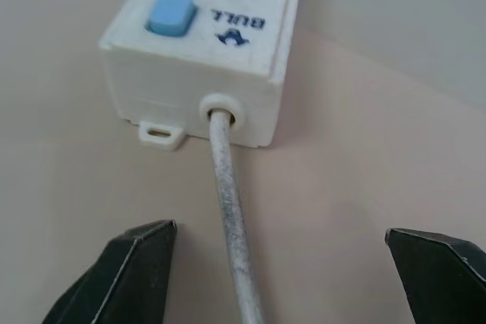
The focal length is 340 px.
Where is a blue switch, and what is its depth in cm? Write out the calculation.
Location: (171, 16)
Endpoints: (149, 16), (193, 16)
Size in the image = 193 - 149 = 44 px
True size ≈ 1.4 cm
Distance from the camera = focal length · true size / size in the image = 340 · 1.4 / 44 = 10.8 cm
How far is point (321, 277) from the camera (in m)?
0.101
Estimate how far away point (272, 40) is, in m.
0.108
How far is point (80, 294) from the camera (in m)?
0.061
